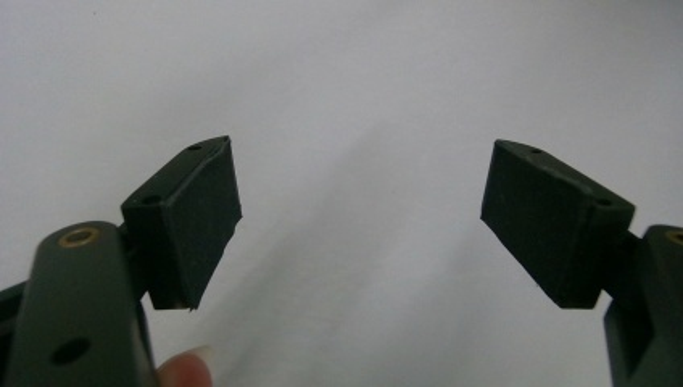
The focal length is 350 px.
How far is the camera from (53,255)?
67 millimetres

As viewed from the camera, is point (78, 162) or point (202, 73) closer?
point (78, 162)

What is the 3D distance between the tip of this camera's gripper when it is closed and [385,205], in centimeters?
5.7

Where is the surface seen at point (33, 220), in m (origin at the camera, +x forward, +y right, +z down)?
(0.141, -0.126, 0.011)

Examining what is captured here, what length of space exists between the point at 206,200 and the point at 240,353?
0.243ft

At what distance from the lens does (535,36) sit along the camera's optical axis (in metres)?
0.212

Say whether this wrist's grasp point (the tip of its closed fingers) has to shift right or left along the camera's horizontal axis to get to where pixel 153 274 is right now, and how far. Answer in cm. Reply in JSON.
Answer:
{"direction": "left", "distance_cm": 4.6}

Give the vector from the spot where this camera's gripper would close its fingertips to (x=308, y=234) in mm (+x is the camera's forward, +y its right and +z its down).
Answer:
(45, -19, 22)

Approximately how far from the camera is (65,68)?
168mm

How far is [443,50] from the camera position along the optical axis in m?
0.200

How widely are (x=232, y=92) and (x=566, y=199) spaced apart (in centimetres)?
15.2

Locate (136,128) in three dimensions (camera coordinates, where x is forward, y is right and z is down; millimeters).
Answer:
(161, -95, -30)

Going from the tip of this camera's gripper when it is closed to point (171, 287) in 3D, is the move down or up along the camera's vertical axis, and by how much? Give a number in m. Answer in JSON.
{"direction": "down", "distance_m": 0.026}

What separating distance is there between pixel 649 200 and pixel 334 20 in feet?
0.641

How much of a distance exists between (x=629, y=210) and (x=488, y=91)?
0.139 m

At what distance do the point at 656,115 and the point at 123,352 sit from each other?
0.891 feet

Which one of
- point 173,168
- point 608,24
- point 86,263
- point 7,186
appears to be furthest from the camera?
point 608,24

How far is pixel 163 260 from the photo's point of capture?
0.248 feet

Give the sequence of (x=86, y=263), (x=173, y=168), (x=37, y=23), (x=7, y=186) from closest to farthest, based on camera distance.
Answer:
(x=86, y=263), (x=173, y=168), (x=7, y=186), (x=37, y=23)

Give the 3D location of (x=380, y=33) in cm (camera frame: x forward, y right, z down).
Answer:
(19.9, 2.2, -9.2)

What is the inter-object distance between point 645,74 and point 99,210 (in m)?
0.304

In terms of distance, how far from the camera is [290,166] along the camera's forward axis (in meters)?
0.163

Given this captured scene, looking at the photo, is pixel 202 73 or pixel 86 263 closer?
pixel 86 263

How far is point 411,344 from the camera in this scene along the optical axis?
0.140 meters

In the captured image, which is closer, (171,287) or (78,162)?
(171,287)

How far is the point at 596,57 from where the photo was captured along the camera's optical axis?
0.694 feet

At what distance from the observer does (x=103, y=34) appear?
7.00 inches
